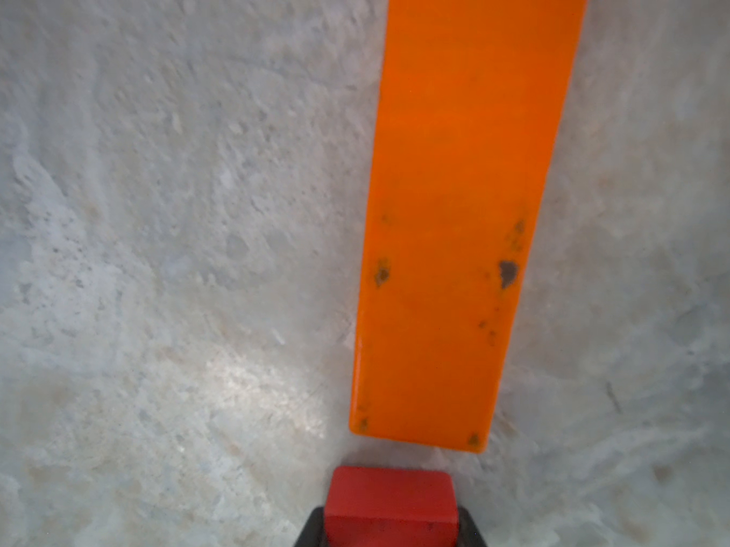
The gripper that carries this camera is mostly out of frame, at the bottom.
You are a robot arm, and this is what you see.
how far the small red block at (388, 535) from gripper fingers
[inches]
0.6 inches
